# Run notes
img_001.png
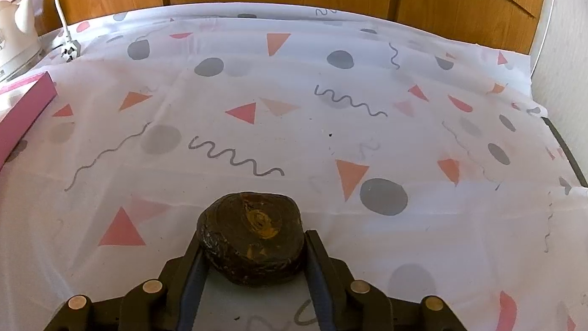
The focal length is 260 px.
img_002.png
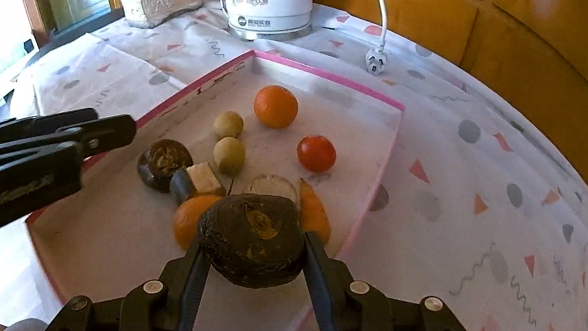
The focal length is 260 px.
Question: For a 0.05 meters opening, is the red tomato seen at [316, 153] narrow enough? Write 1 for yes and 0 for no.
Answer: 1

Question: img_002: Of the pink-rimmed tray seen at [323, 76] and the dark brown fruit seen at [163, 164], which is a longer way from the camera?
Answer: The pink-rimmed tray

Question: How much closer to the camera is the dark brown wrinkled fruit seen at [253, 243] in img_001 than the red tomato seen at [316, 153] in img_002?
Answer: 0.088 meters

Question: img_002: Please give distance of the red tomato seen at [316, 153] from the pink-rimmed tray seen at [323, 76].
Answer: ~0.114 meters

